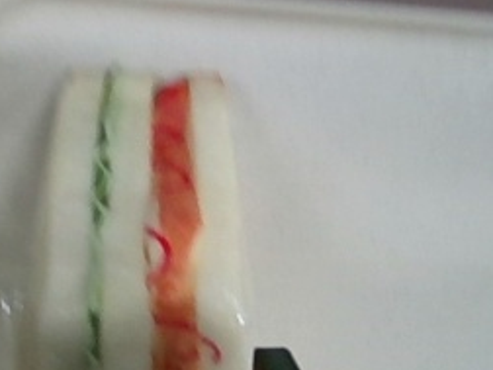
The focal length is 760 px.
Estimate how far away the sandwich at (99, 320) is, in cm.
18.4
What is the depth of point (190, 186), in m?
0.201
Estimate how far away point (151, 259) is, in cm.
18.4
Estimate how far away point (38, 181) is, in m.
0.239
